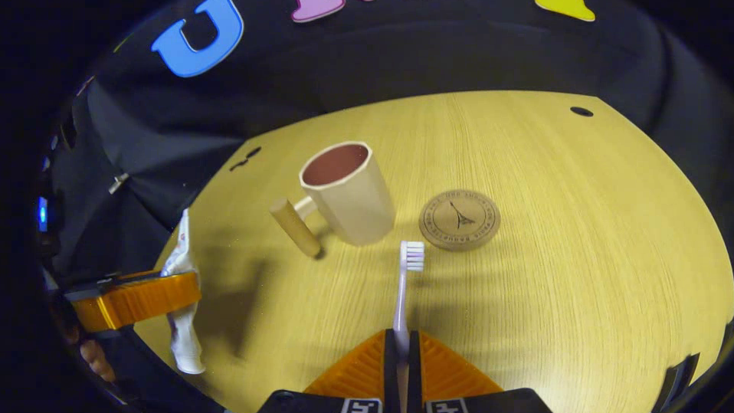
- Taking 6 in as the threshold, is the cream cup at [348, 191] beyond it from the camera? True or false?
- true
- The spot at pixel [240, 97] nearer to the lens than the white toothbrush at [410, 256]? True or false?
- false
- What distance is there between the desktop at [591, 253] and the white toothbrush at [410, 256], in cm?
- Close to 19.1 cm.
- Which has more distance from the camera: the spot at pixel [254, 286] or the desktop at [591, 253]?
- The spot at pixel [254, 286] is further.
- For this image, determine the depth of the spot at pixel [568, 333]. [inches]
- Estimated at 4.9 in.
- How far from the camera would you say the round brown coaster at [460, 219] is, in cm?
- I'd say 25.7 cm.
